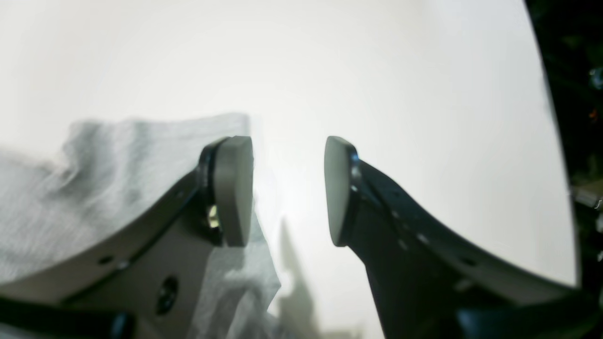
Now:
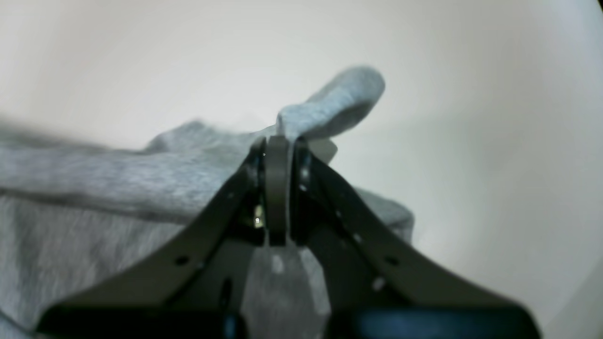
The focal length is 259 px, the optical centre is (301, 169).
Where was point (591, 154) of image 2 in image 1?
[496, 190]
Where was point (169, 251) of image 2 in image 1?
on the gripper
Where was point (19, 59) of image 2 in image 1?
out of view
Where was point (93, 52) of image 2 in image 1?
out of view
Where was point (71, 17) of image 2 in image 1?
out of view
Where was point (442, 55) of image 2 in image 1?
[354, 112]
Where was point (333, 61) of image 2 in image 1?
[250, 127]
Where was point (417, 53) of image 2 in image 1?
[331, 113]
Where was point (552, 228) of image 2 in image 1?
hidden
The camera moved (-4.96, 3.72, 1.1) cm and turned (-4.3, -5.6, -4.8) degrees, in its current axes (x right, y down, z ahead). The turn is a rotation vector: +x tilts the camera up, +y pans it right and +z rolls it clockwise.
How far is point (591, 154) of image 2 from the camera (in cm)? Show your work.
Match in image 1: (496, 190)
Lens distortion: too large to triangulate
Depth by eye ≈ 25.2 cm
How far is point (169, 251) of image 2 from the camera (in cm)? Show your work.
Match in image 1: it moves with the camera, so can't triangulate
Depth by eye ≈ 6.0 cm
